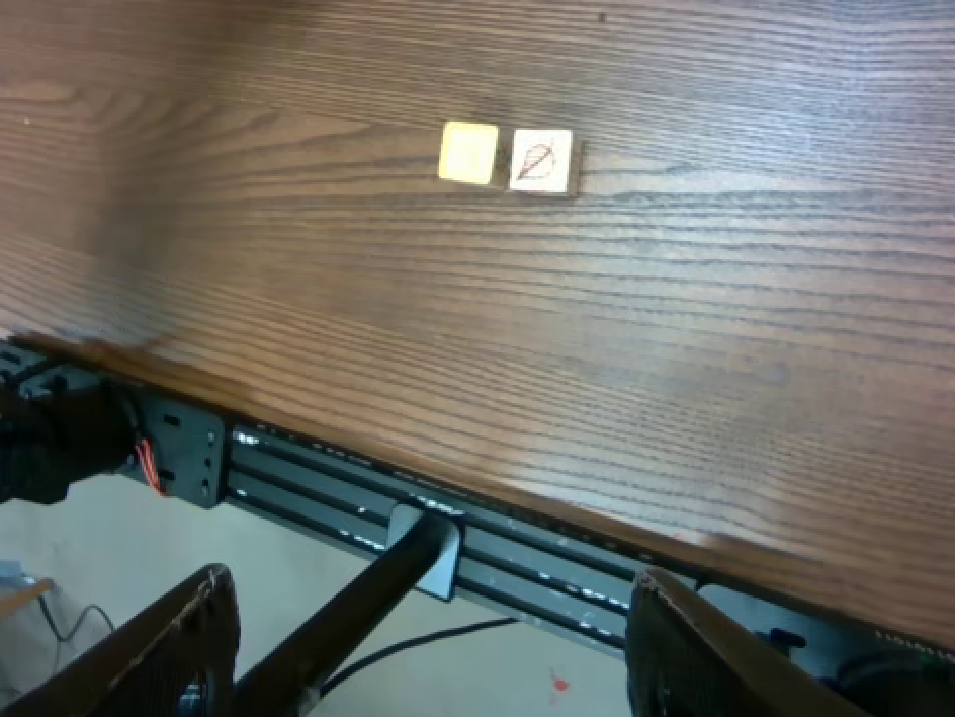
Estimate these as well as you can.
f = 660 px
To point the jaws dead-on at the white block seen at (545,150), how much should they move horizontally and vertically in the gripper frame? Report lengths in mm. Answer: 56 mm right, then 31 mm up.
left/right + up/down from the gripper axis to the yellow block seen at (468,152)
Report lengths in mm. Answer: 18 mm right, then 28 mm up.
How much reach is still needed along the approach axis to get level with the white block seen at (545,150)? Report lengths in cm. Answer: 27.3 cm.
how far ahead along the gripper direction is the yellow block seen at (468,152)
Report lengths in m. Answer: 0.289 m.
